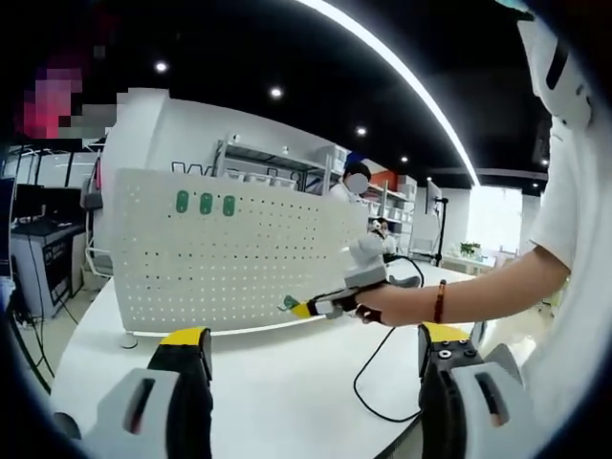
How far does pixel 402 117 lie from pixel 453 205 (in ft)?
11.209

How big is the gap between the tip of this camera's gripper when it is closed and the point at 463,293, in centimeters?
21.9

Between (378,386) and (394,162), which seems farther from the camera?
(394,162)

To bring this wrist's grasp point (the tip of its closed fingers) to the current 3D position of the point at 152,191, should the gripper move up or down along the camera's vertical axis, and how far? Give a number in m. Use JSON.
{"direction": "up", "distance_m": 0.135}

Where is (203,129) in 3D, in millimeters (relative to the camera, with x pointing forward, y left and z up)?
(2262, 1512, 1465)

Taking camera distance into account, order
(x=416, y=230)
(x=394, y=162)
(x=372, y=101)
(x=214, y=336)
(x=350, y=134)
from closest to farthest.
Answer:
(x=214, y=336) → (x=372, y=101) → (x=350, y=134) → (x=394, y=162) → (x=416, y=230)

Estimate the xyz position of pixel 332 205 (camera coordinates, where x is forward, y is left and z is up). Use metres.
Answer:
(0.568, -0.060, 0.082)

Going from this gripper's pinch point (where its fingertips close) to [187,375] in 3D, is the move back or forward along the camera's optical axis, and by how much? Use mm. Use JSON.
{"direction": "back", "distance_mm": 68}

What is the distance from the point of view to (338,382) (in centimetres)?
32.3

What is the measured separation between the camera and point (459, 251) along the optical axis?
3080 millimetres

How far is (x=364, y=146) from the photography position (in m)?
4.071

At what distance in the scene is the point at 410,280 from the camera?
921mm

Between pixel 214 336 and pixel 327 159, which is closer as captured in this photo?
pixel 214 336

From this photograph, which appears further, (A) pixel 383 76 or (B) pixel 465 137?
(B) pixel 465 137

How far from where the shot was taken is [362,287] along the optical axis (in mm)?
288

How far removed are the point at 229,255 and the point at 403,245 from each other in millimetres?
4917

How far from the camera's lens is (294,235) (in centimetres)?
51.1

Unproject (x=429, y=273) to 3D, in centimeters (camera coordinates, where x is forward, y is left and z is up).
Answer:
(140.0, -95.1, -31.8)

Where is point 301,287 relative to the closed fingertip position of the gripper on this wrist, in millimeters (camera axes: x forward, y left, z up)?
(424, 24, -97)

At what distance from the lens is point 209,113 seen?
7.438ft

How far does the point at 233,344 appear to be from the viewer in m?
0.400

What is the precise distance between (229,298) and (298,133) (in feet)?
10.897

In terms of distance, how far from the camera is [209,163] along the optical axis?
2414mm

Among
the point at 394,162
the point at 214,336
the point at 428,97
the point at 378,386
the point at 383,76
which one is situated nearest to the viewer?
the point at 378,386

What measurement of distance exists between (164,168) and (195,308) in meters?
2.570

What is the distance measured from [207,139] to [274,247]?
266.6 centimetres

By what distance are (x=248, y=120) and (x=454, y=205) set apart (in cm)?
556.6
